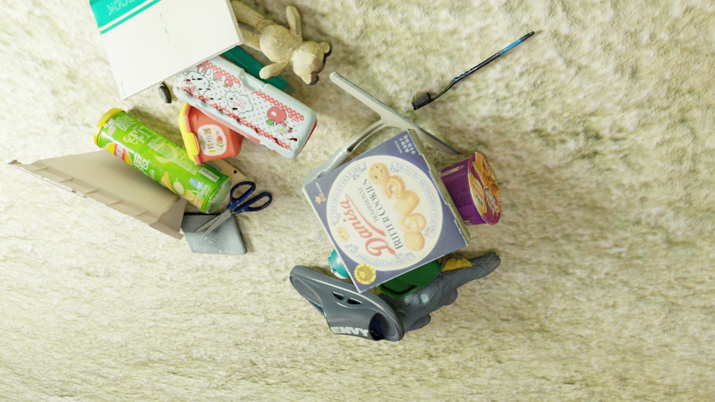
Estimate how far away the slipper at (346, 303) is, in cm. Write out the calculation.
Edges: (292, 284), (403, 327)
True size across the line of sight ≈ 21.7 cm
Size in the image = √((403 - 292)² + (327 - 284)²) = 119 px
Focal length ≈ 510 px
Depth = focal length × true size / size in the image = 510 × 21.7 / 119 = 93.0 cm
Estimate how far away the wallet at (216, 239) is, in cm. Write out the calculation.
Edges: (182, 230), (241, 233)
True size across the line of sight ≈ 11.3 cm
Size in the image = √((241 - 182)² + (233 - 230)²) = 59 px
Depth = focal length × true size / size in the image = 510 × 11.3 / 59 = 97.7 cm
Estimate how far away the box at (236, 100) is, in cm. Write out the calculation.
Edges: (181, 72), (306, 143)
True size across the line of sight ≈ 20.1 cm
Size in the image = √((306 - 181)² + (143 - 72)²) = 144 px
Depth = focal length × true size / size in the image = 510 × 20.1 / 144 = 71.2 cm
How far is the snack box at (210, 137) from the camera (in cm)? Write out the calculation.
Edges: (178, 117), (239, 153)
True size across the line of sight ≈ 10.9 cm
Size in the image = √((239 - 178)² + (153 - 117)²) = 71 px
Depth = focal length × true size / size in the image = 510 × 10.9 / 71 = 78.3 cm
